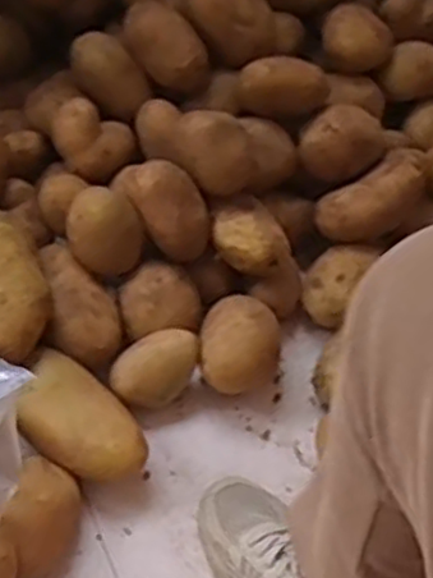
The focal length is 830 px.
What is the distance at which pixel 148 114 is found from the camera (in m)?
0.977

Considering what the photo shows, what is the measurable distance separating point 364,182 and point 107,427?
1.374 ft

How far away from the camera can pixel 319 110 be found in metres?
1.019

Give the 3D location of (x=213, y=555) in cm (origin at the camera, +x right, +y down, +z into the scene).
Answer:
(-0.2, 26.4, 80.2)

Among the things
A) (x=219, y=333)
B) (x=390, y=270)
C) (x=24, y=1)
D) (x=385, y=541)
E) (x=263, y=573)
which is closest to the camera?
(x=390, y=270)

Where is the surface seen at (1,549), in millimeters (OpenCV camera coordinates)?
(-192, 233, 715)

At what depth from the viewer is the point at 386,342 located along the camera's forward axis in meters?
0.523

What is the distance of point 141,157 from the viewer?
3.355 ft

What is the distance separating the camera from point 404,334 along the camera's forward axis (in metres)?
0.509

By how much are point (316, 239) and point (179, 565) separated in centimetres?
46.3

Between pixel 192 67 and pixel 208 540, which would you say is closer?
pixel 208 540

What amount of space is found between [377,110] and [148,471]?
54.2 centimetres

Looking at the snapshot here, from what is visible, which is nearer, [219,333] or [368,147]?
[219,333]

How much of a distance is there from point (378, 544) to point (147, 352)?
0.358m

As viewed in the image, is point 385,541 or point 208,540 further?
point 208,540

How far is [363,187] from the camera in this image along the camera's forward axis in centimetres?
98.7

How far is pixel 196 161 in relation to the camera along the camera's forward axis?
0.933 m

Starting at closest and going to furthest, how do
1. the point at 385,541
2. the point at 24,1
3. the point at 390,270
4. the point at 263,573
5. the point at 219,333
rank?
1. the point at 390,270
2. the point at 385,541
3. the point at 263,573
4. the point at 219,333
5. the point at 24,1

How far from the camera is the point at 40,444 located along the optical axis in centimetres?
82.1

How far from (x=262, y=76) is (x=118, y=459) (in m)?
0.470

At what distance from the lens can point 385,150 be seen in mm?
1021

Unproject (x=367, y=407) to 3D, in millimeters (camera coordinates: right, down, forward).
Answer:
(98, 77, 542)
